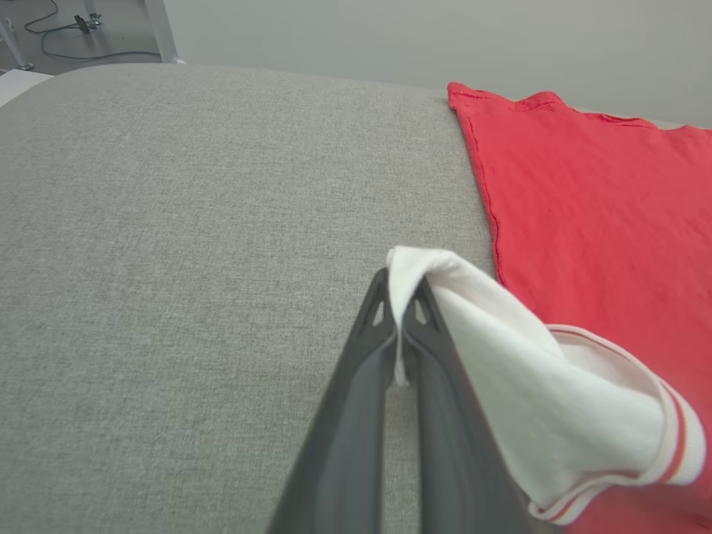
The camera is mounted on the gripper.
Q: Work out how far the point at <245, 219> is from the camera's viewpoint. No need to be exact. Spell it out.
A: Twenty-three centimetres.
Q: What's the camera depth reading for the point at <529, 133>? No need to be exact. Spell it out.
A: Thirty-two centimetres.
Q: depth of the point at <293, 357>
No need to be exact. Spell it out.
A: Eighteen centimetres.
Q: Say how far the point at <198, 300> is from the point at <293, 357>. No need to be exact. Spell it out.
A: Six centimetres.
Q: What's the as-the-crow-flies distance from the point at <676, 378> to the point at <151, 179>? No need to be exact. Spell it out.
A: Thirty-four centimetres.
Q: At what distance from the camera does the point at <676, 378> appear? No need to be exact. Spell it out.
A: Eighteen centimetres.
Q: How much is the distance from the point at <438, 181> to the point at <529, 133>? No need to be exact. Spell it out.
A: Thirteen centimetres.
